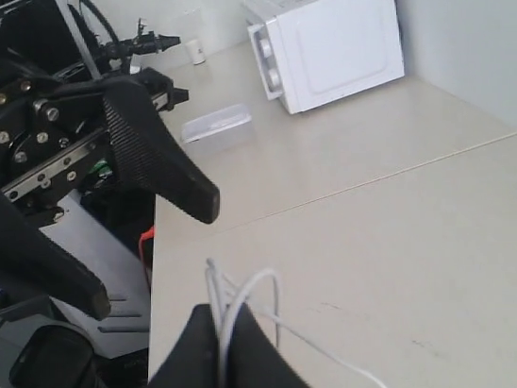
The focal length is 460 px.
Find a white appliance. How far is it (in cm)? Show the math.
Pixel: (327, 52)
Opposite edges: (258, 58), (399, 38)
Span in the image = sqrt((399 - 258)^2 + (58 - 38)^2) = 142 px
Actual span: about 34.7 cm
Depth = focal length * actual span / span in the image = 460 * 34.7 / 142 = 112.4 cm
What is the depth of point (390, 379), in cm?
53.8
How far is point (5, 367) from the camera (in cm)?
45.9
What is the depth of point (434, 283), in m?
0.631
